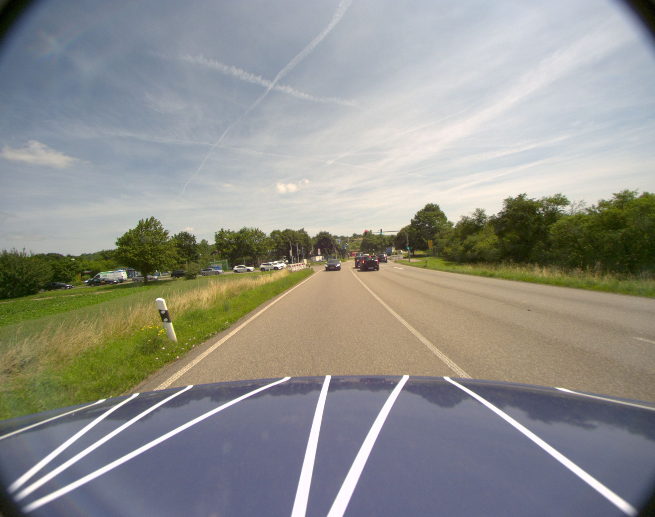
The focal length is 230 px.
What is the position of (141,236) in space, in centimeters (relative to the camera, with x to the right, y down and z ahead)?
(-2954, -395, 3631)

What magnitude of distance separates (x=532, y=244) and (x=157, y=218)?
171 ft

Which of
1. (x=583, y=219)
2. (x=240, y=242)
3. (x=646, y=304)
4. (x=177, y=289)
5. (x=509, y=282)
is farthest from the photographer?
(x=240, y=242)

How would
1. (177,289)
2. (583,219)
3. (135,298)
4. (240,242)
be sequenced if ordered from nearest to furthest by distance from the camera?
(583,219) < (135,298) < (177,289) < (240,242)

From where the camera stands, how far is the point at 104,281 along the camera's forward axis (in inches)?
1707

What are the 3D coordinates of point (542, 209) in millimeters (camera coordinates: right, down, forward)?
(19930, -4771, 21452)

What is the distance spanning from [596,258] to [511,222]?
727 cm

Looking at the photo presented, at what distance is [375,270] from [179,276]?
42.0 metres

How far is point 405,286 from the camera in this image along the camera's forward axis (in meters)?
12.0

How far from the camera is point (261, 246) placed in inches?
2504

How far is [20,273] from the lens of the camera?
105 feet

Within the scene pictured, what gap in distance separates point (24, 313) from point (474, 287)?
34583 millimetres

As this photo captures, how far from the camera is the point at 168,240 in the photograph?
39.1m

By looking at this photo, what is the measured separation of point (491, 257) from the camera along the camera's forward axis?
28.8 metres

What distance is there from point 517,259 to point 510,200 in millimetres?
6086

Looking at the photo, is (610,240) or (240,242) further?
(240,242)

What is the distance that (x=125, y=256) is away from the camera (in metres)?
34.2

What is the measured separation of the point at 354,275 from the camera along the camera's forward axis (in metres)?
20.7

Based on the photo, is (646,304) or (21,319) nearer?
(646,304)

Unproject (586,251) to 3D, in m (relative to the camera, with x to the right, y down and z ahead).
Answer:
(18.42, -0.66, 16.45)

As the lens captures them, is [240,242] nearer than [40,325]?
No

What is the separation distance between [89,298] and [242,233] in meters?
42.5

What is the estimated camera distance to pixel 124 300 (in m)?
20.4
